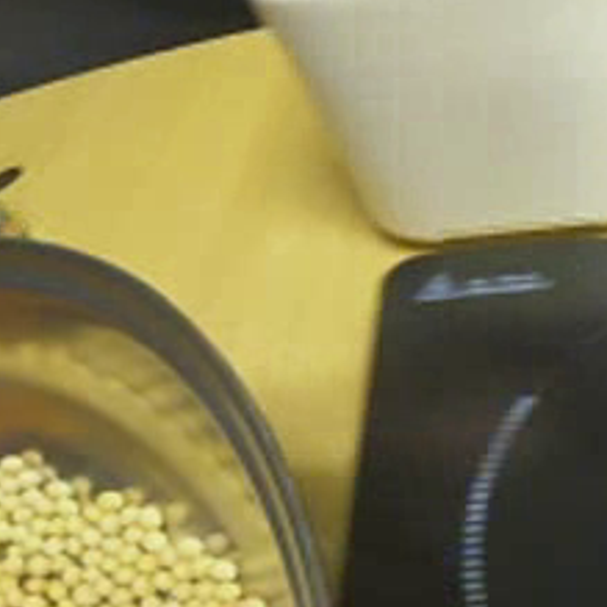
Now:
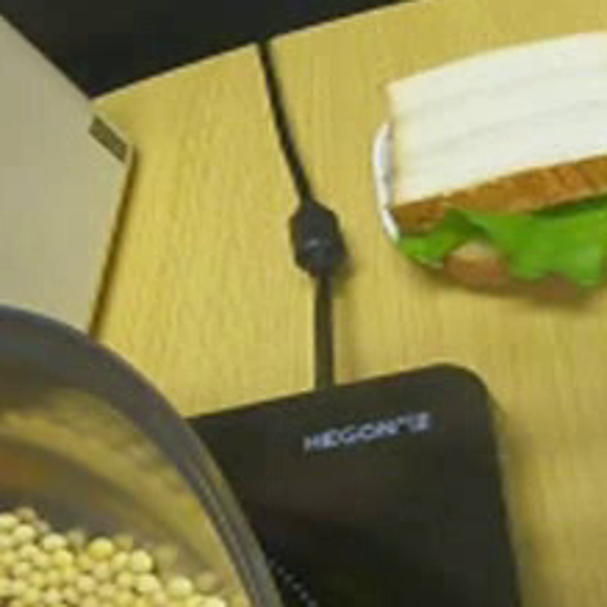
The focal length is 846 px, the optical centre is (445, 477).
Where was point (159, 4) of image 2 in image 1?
out of view
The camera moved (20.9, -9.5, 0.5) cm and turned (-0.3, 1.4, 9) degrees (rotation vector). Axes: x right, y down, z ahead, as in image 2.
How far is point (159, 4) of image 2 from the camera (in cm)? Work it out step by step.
Same point in image 1: out of view, so can't triangulate
Depth by eye: about 48.7 cm
